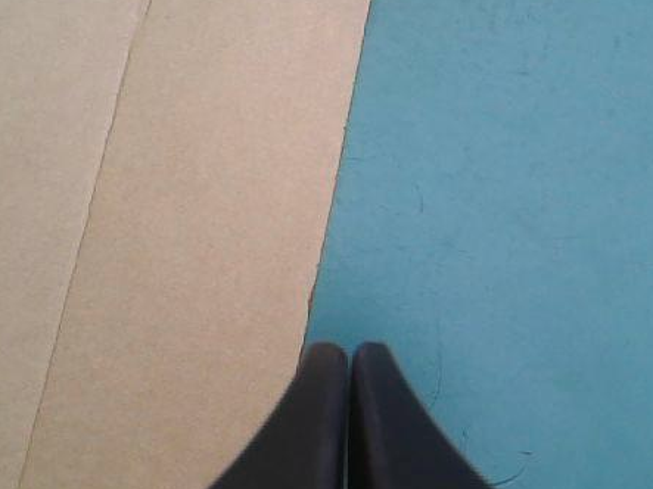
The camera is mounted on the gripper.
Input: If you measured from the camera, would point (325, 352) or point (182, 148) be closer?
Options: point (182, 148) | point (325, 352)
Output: point (325, 352)
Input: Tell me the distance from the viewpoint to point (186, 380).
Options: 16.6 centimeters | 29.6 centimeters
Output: 29.6 centimeters
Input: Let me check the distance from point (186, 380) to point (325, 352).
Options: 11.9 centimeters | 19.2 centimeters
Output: 19.2 centimeters
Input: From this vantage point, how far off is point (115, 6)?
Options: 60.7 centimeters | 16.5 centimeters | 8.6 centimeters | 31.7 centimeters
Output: 31.7 centimeters
